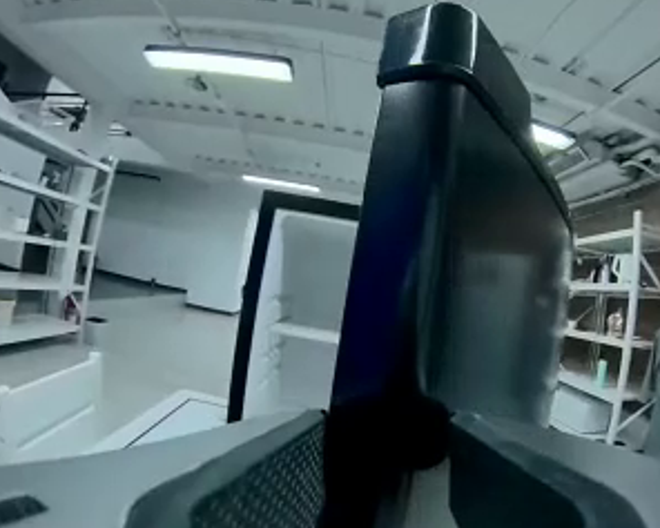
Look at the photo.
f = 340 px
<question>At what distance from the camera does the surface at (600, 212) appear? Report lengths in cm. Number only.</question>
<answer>296.6</answer>
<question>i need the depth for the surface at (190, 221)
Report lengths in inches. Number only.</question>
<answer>198.0</answer>
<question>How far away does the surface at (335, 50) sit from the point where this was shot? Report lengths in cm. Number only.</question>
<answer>239.3</answer>
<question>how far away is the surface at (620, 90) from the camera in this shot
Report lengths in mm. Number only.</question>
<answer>1792</answer>
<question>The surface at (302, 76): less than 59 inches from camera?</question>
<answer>No</answer>
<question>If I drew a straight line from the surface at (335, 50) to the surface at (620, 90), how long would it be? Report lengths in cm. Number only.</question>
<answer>226.8</answer>
